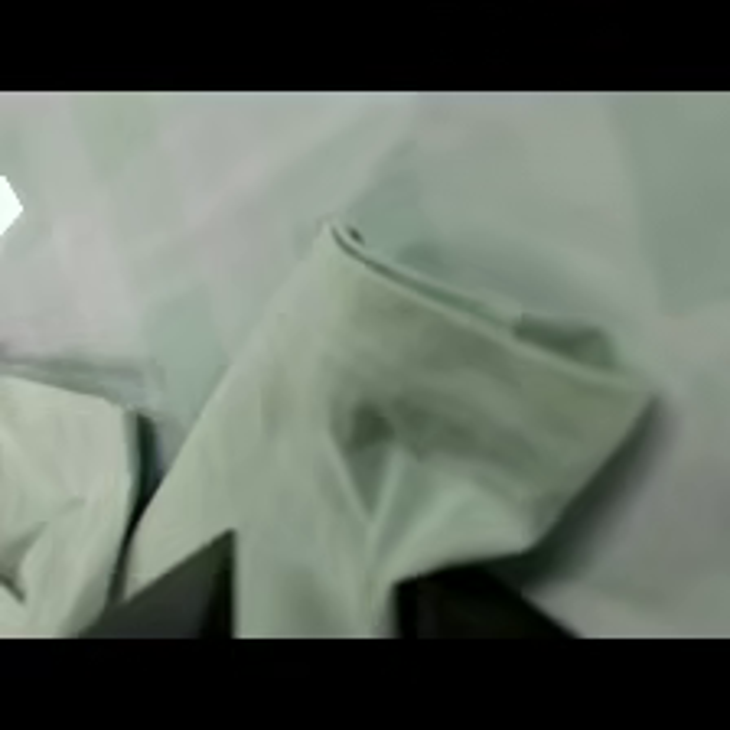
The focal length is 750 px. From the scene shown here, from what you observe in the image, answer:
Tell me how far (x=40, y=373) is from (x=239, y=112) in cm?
15.5

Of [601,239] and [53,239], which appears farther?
[53,239]

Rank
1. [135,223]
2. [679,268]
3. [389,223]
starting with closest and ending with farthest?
[679,268] < [389,223] < [135,223]

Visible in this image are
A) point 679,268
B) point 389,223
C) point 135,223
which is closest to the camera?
point 679,268

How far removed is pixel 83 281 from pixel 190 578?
12.6cm

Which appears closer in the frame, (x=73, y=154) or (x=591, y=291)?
(x=591, y=291)

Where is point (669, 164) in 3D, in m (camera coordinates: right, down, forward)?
(0.052, -0.036, 0.111)

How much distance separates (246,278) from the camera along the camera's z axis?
18.7 centimetres

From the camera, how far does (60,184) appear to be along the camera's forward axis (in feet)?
0.777

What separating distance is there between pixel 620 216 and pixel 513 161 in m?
0.022

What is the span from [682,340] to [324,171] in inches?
3.20

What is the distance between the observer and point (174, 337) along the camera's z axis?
0.216m

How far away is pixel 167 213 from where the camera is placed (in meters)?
0.202

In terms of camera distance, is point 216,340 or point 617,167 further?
point 216,340

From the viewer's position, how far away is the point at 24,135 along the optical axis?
244mm

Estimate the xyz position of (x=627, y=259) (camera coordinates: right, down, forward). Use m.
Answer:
(0.050, -0.024, 0.120)

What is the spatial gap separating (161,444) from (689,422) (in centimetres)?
16.4

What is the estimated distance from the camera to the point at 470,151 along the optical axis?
0.445 feet

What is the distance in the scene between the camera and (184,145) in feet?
0.620

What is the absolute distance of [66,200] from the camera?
0.237m

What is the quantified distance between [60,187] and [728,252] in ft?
0.646

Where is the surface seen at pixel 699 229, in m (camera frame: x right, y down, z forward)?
(0.056, -0.026, 0.111)

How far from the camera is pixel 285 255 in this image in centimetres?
17.6
